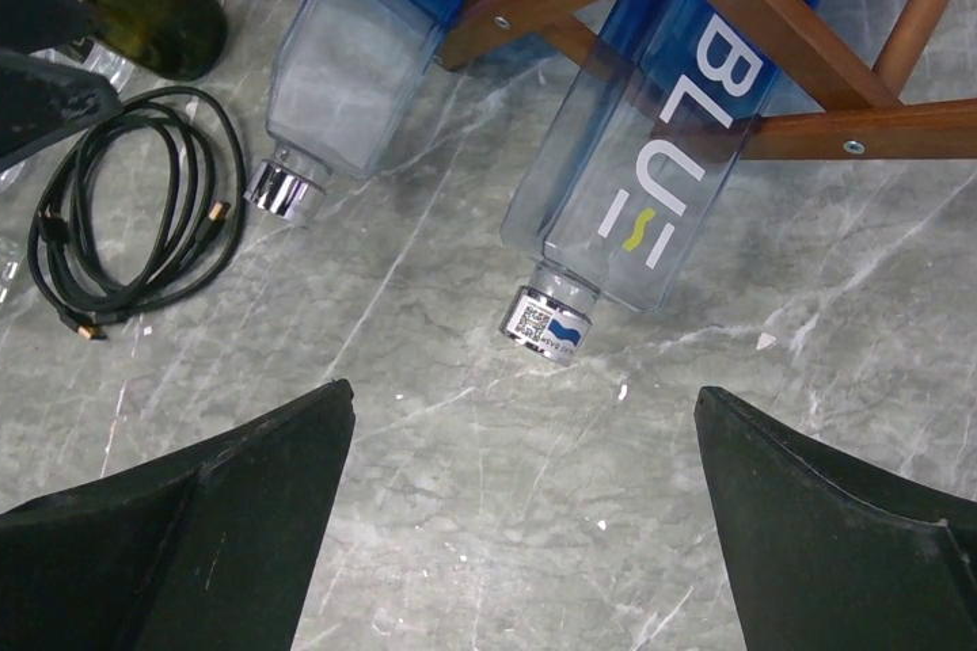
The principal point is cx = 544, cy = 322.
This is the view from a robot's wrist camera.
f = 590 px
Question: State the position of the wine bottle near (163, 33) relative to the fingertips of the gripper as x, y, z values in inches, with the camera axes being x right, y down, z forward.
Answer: (-9.6, -8.2, 9.2)

